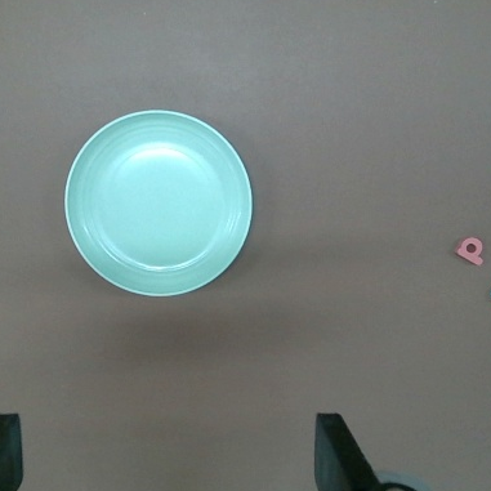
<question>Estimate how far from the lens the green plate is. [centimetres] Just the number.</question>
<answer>54.5</answer>
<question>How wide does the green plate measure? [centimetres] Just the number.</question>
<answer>19.5</answer>
